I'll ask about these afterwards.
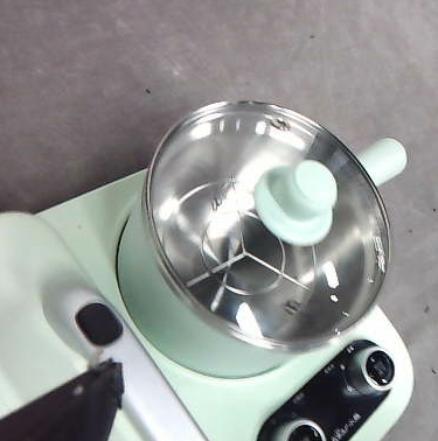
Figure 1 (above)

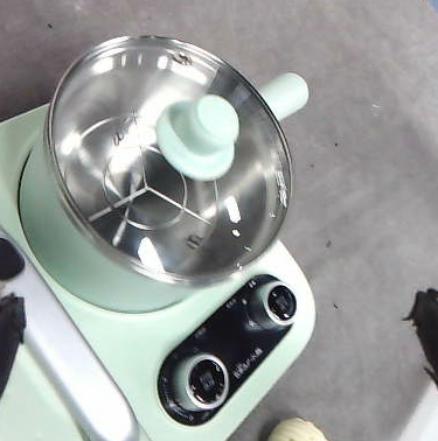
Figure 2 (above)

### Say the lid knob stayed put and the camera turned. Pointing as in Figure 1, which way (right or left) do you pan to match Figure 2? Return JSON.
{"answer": "right"}

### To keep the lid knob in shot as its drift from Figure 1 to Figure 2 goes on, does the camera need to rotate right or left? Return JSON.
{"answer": "left"}

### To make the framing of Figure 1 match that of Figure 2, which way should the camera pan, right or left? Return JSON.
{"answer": "right"}

